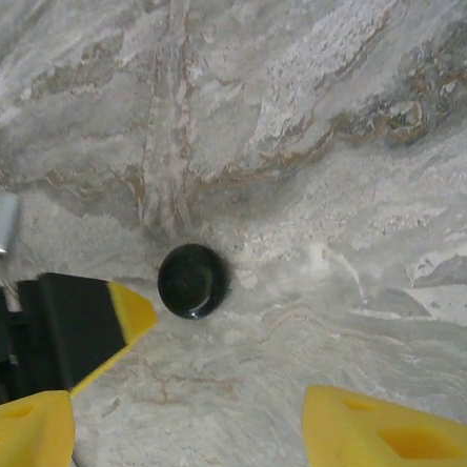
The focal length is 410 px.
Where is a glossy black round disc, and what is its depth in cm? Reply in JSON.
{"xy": [193, 273], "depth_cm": 26.1}
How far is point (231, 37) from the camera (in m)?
0.284
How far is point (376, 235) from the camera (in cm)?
22.3
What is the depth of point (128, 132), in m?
0.329
